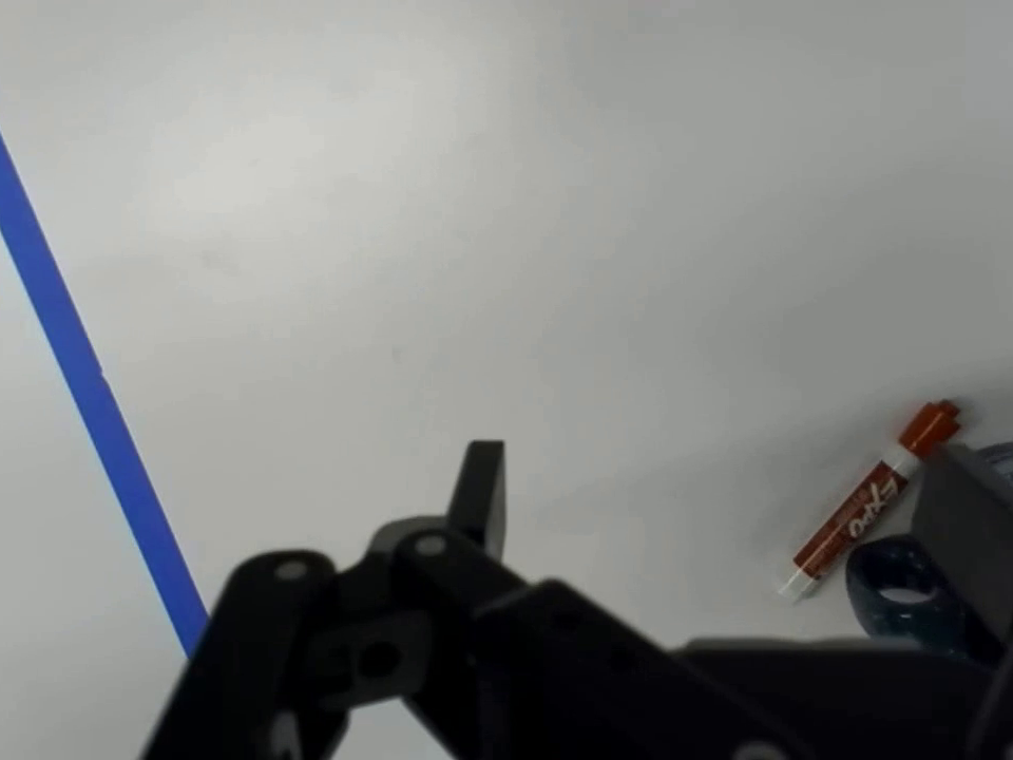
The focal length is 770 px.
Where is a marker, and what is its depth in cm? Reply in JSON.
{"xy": [848, 519], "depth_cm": 37.1}
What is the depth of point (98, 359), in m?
0.423
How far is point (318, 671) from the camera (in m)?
0.105
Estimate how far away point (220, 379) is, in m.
0.415
